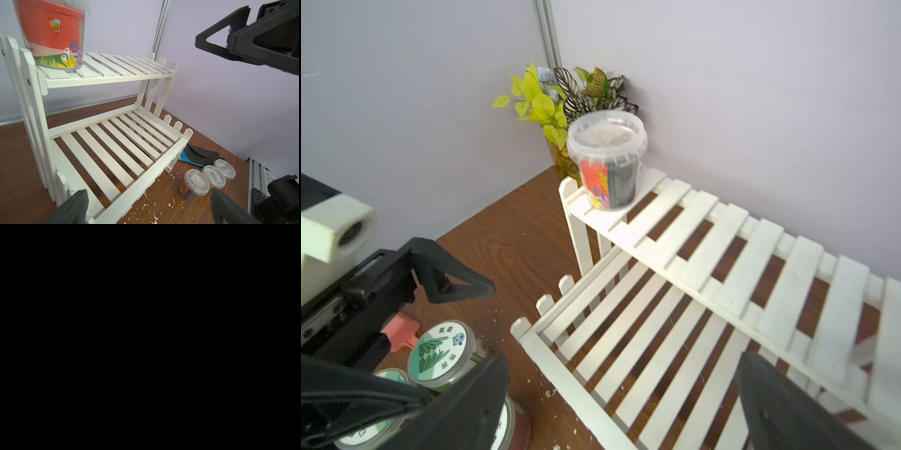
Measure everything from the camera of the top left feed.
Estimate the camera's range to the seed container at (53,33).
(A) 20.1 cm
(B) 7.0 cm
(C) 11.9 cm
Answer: C
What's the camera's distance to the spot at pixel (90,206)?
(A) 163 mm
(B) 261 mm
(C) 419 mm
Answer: A
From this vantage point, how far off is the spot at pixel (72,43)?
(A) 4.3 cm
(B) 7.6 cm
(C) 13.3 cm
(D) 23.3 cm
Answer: C
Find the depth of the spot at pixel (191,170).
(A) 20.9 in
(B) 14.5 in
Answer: B
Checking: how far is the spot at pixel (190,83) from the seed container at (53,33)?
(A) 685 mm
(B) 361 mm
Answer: A
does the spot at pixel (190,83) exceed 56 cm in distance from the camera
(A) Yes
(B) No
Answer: A
